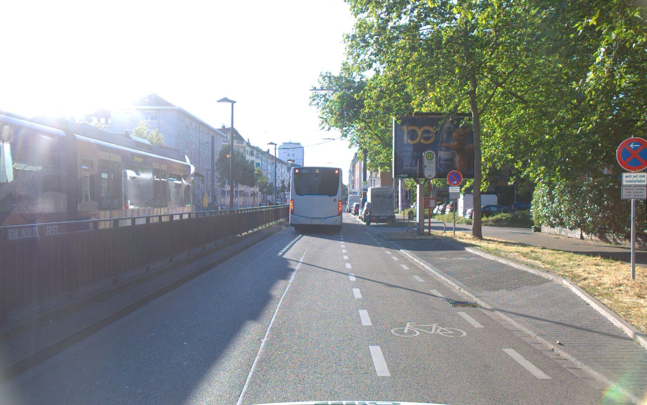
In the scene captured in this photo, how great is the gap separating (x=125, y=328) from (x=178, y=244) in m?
5.10

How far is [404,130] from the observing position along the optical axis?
81.3 ft

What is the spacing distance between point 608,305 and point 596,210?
14.8 meters

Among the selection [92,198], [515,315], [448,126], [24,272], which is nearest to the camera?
[24,272]

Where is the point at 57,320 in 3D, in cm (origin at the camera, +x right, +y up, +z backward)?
(-308, -131, -618)

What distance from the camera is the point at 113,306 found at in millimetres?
7111

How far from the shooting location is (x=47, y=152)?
11.2 meters

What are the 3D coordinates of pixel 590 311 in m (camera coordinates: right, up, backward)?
(3.67, -1.49, -7.63)

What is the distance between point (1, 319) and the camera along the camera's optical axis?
17.3 feet

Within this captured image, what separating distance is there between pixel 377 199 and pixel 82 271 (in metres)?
31.0

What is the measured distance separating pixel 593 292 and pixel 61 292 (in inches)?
304

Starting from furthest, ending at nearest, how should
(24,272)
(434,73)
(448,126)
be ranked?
(448,126), (434,73), (24,272)

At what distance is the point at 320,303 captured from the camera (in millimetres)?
8421

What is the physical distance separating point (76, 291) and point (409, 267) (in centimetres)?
817

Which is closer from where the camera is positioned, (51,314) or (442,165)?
(51,314)

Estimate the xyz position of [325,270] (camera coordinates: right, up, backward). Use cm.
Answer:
(-9, -153, -1230)

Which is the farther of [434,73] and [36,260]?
[434,73]

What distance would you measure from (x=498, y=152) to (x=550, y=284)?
15485mm

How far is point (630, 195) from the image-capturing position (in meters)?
19.1

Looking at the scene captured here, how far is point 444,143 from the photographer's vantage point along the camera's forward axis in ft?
81.3

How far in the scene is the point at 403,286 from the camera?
10133mm

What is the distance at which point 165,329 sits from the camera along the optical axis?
21.1 ft

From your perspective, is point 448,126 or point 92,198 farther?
point 448,126
